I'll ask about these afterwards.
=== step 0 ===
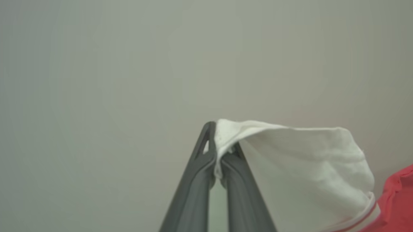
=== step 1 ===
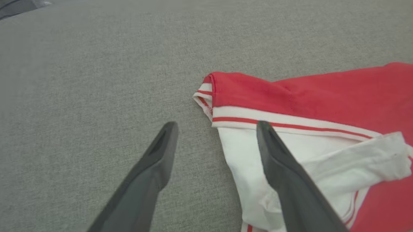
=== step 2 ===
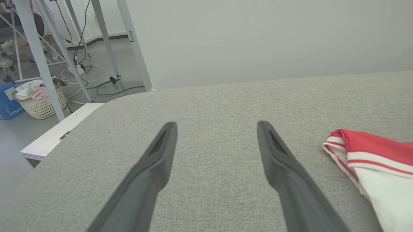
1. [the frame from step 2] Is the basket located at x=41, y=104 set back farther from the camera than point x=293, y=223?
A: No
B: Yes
B
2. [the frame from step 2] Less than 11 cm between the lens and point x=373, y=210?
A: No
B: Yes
A
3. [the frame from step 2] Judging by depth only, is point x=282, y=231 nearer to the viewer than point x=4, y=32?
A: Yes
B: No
A
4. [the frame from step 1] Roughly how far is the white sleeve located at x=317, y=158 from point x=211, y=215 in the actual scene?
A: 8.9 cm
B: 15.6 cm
A
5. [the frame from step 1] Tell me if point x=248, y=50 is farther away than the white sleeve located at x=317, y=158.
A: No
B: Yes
B
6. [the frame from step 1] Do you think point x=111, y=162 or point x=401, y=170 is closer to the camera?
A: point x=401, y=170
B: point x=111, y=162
A
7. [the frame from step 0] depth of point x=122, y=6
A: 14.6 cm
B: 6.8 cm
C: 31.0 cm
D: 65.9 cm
C
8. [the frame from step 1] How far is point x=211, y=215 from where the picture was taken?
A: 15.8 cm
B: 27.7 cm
A
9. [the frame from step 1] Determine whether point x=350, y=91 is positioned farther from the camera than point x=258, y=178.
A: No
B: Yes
B
